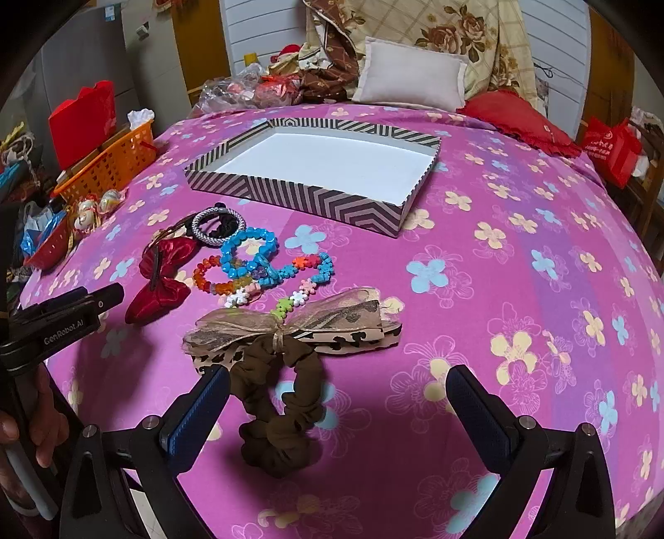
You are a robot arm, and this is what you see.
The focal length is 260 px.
Pixel (485,271) is at a depth of 8.0 inches.
Depth-wise, pixel (277,150) exceeds pixel (144,295) by 7.4 inches.
In the comparison between pixel (151,112) and pixel (351,502), the closer to the camera is pixel (351,502).
From the lens, pixel (481,148) is about 15.3 inches away.
The depth of pixel (449,496) is 4.1 inches.
Going straight from pixel (151,112) to pixel (481,148) covers 31.4 inches.
